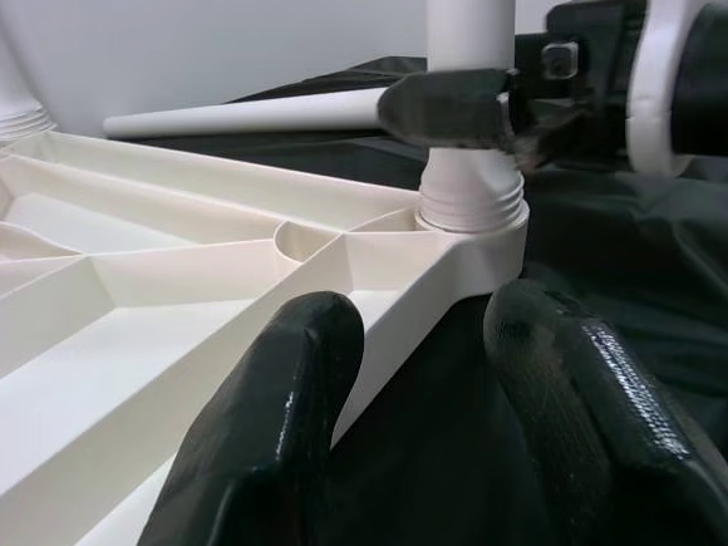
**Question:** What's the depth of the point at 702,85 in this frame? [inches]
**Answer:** 5.5

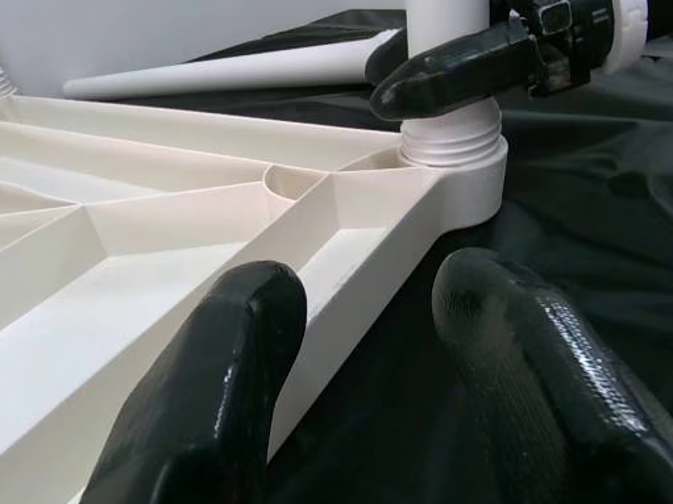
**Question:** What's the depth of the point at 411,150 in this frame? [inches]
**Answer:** 9.5

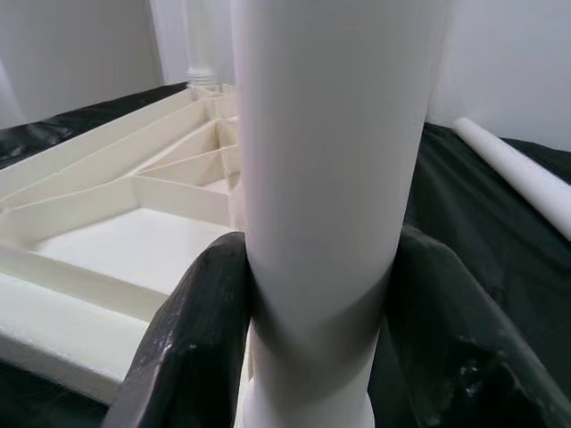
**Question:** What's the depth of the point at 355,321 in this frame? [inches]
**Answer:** 2.9

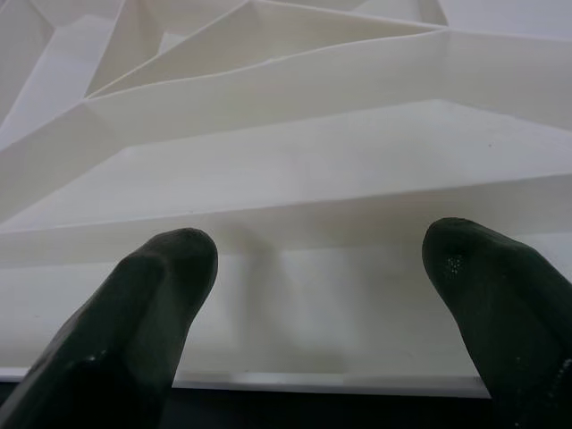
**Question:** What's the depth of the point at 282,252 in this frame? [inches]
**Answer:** 5.6

